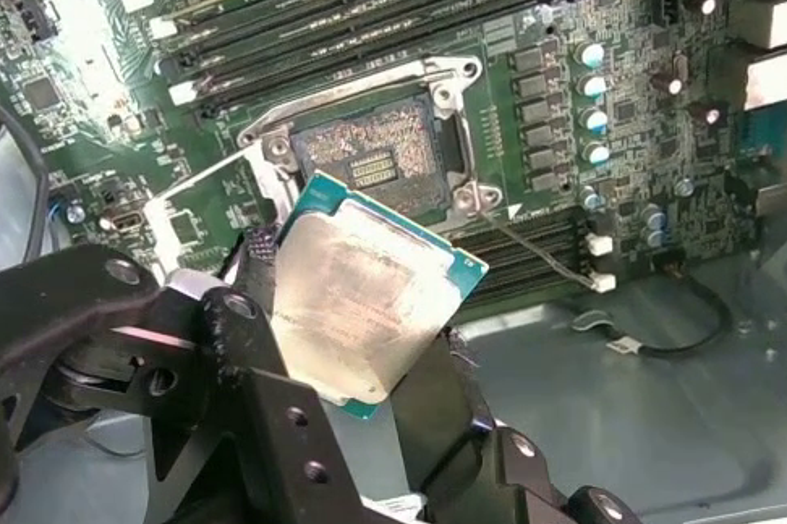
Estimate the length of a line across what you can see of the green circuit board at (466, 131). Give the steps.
Actual size ≈ 30.7 cm
Edge pixels: (36, 131), (784, 131)
Apparent size = 784 - 36 = 748 px
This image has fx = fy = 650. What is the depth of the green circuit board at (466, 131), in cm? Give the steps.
Depth = focal length · actual size / apparent size = 650 · 30.7 / 748 = 26.7 cm
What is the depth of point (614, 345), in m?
0.282
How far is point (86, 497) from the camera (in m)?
0.312
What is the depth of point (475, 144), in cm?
27.0
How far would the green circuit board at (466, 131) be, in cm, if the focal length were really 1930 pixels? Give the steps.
Depth = focal length · actual size / apparent size = 1930 · 30.7 / 748 = 79.2 cm
